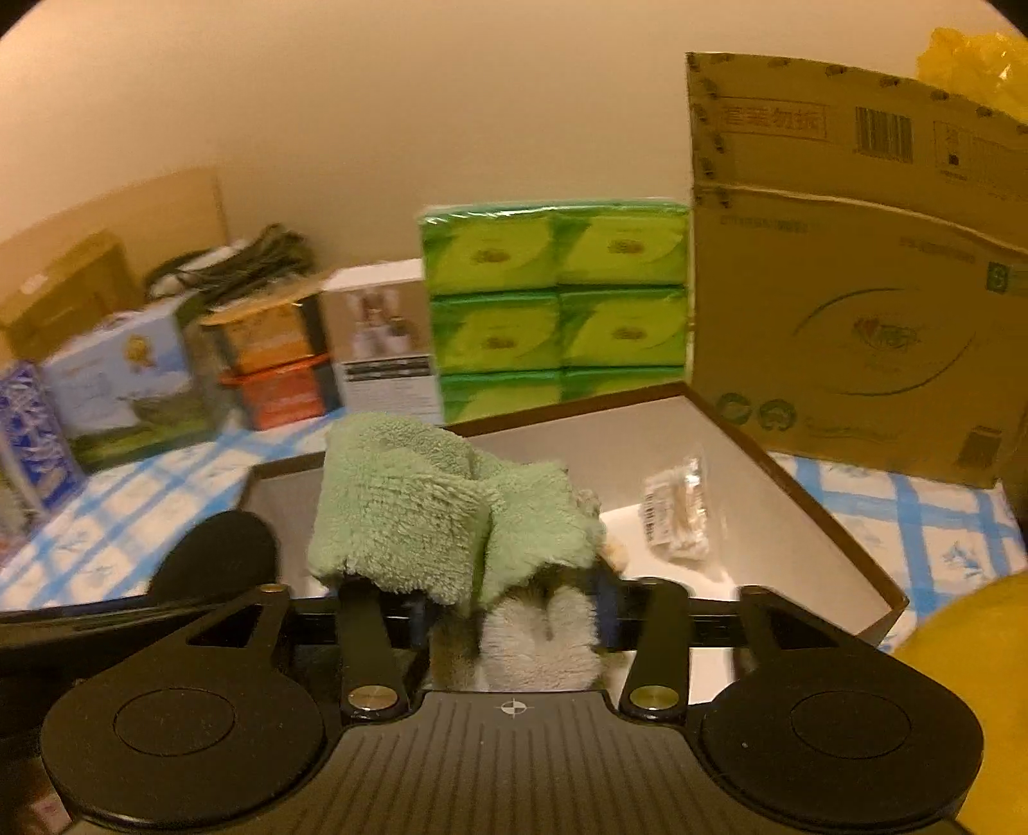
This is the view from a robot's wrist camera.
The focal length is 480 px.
In image coordinates, is the box at (133, 390) located right or left of the green fluffy cloth at (416, 509)?
A: left
B: right
A: left
Is the green fluffy cloth at (416, 509) supposed to come closer to the camera or go farther from the camera to get to the box at (133, 390)?
A: closer
B: farther
B: farther
